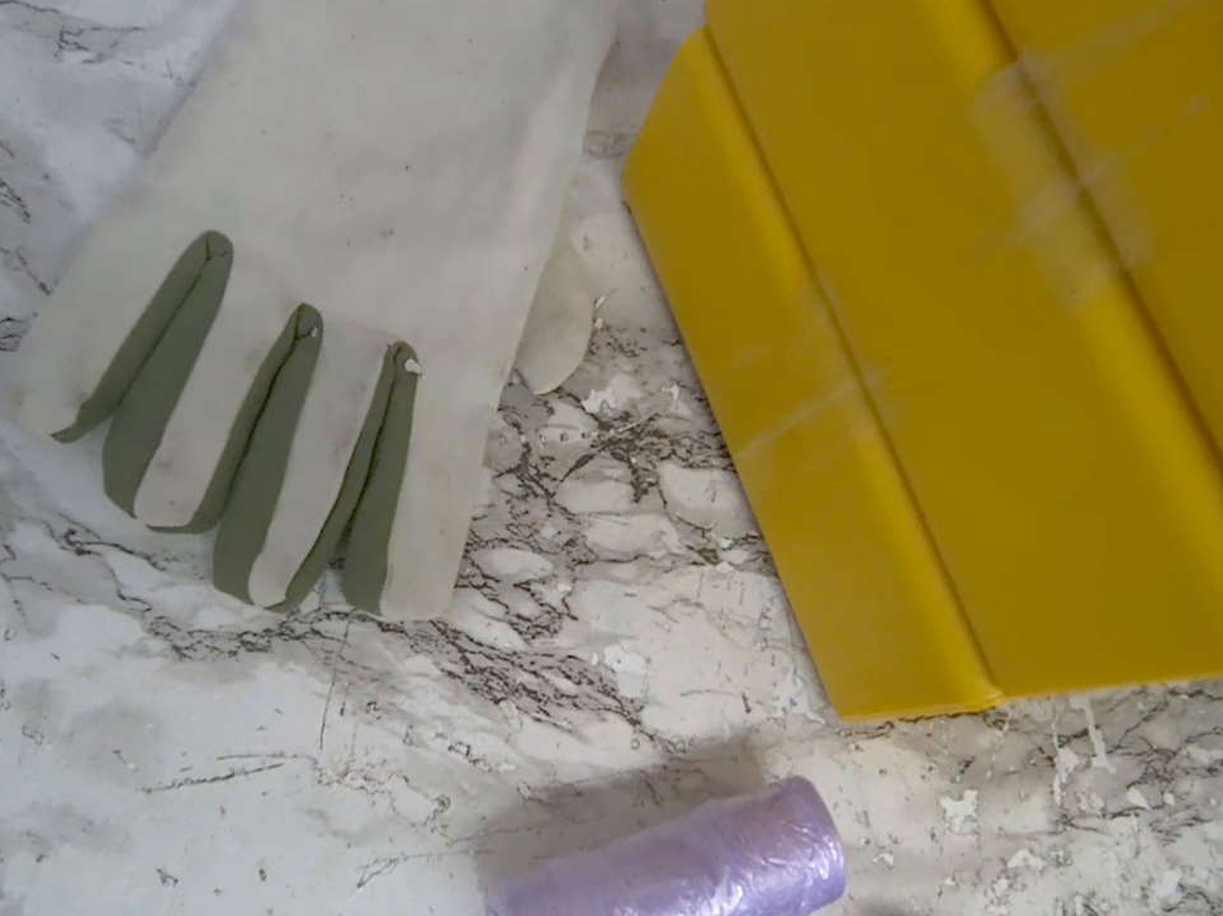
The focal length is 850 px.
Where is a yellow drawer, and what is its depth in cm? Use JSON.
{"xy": [847, 540], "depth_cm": 25.0}
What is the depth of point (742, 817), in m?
0.246
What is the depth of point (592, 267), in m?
0.317
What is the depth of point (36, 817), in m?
0.237
